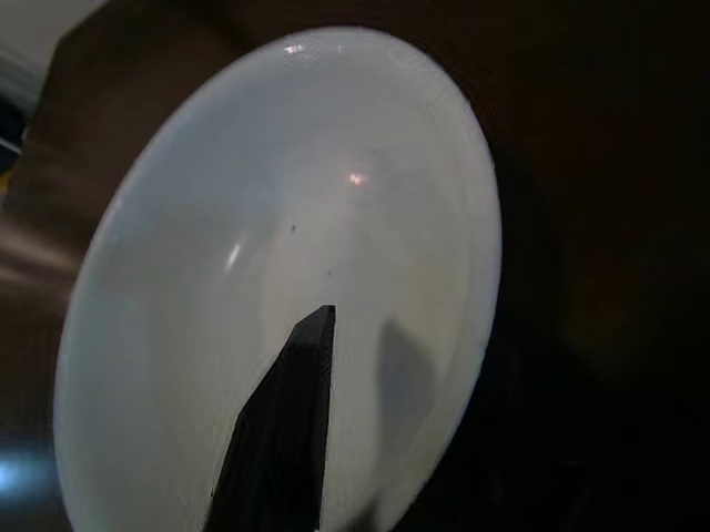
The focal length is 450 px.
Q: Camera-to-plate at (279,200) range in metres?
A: About 0.17 m
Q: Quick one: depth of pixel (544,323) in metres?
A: About 0.11 m
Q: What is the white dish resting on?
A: The white dish is resting on a dark brown surface.
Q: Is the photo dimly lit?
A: Yes, the scene is quite dark.
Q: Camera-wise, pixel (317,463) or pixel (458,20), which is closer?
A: Pixel (317,463)
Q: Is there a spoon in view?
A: No, there is no spoon in view.
